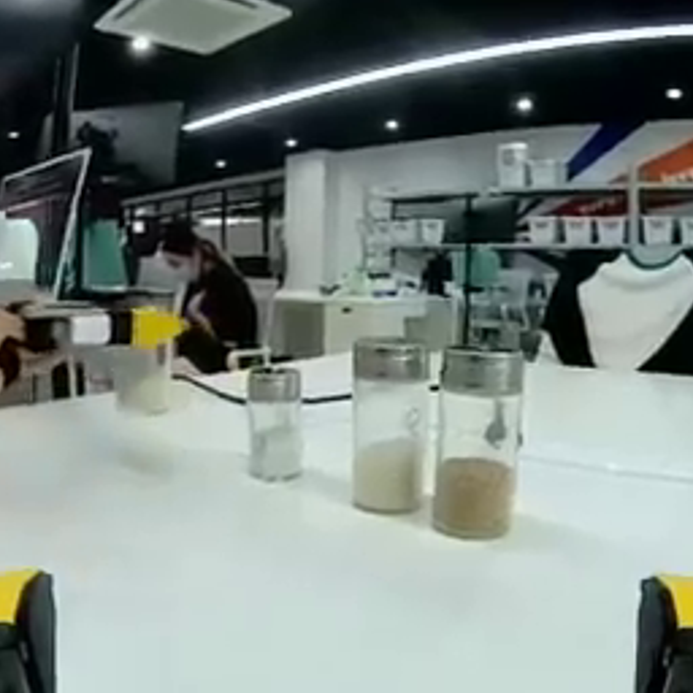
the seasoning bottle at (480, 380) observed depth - 34.3 cm
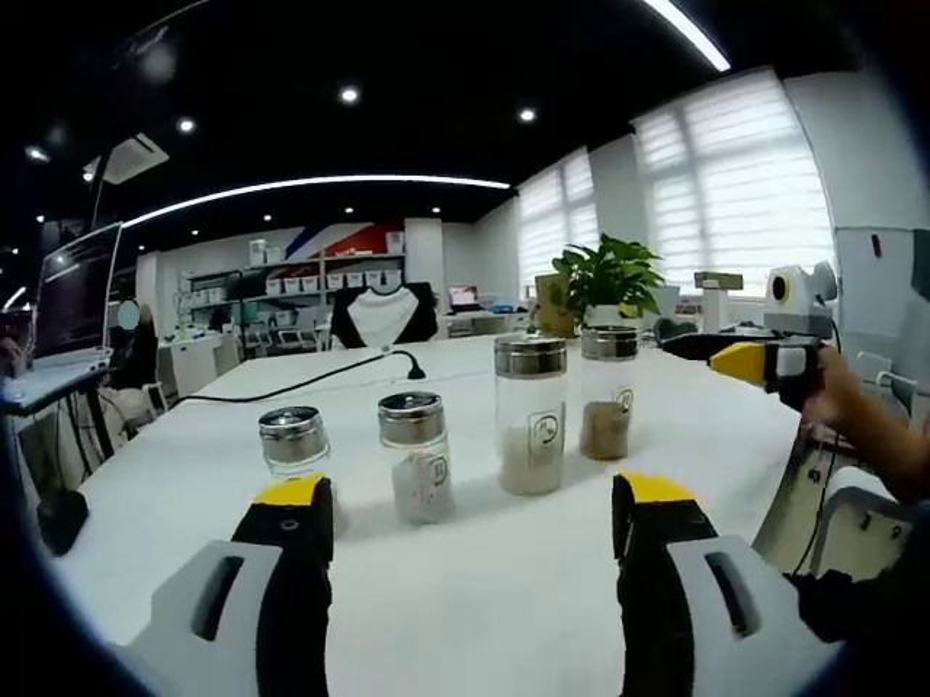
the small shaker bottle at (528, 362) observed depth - 20.4 cm
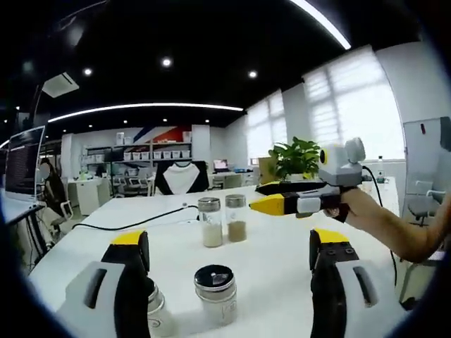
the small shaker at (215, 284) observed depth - 11.0 cm
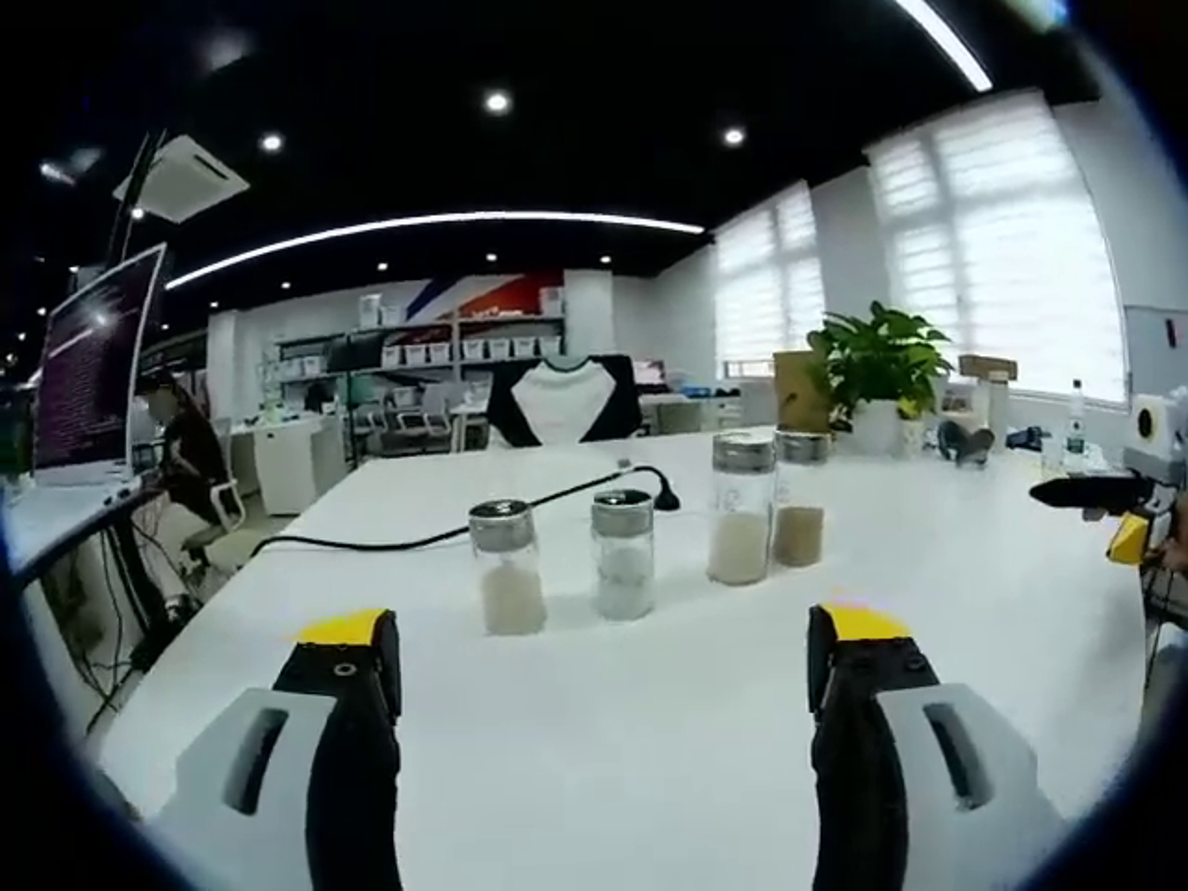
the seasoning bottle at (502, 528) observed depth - 23.3 cm
